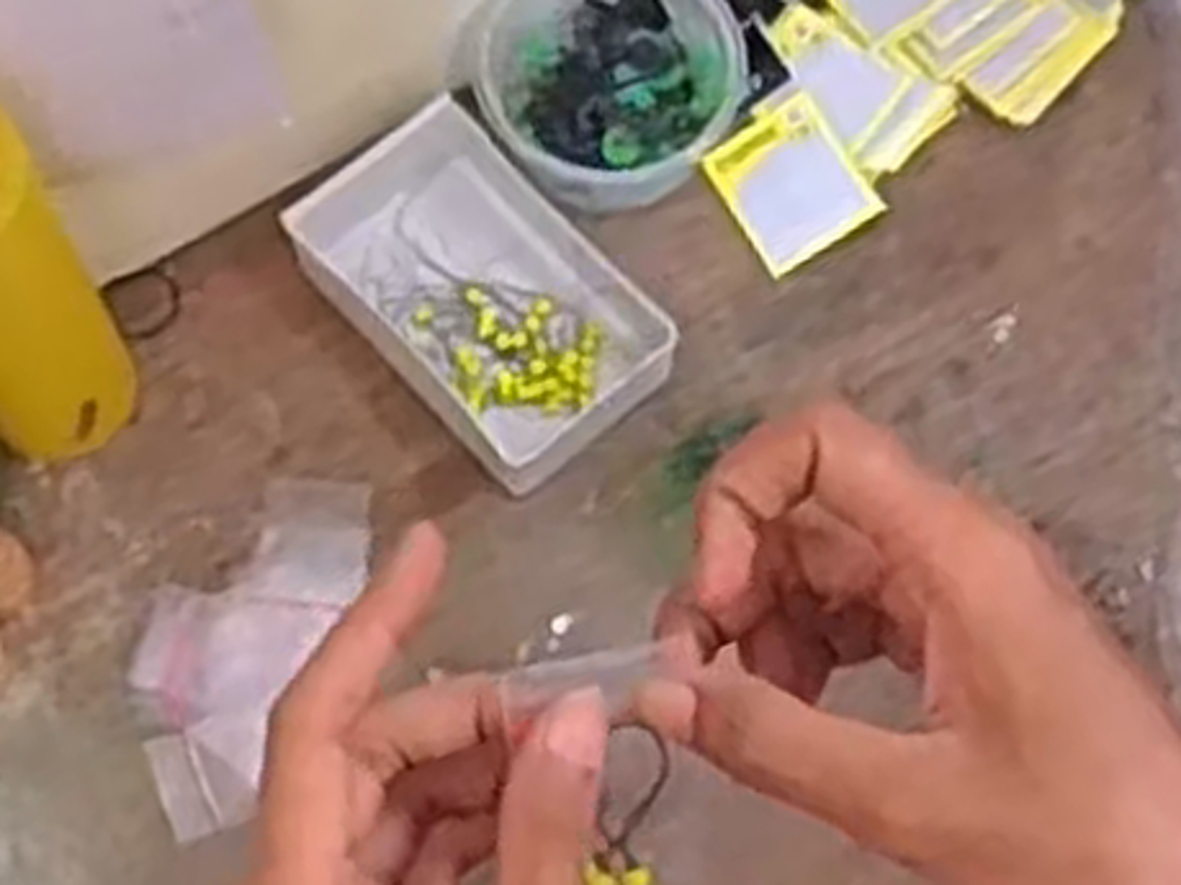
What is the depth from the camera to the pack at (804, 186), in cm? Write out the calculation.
Edges: (758, 106), (846, 239)
Real size across the view: about 6.4 cm
Apparent size = sqrt((846 - 758)^2 + (239 - 106)^2) = 159 px
Focal length: about 1940 px
Distance = focal length * real size / apparent size = 1940 * 6.4 / 159 = 78.1 cm
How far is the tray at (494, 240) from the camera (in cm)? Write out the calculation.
Edges: (355, 157), (607, 430)
Real size across the view: about 14.5 cm
Apparent size = sqrt((607 - 355)^2 + (430 - 157)^2) = 372 px
Distance = focal length * real size / apparent size = 1940 * 14.5 / 372 = 75.6 cm
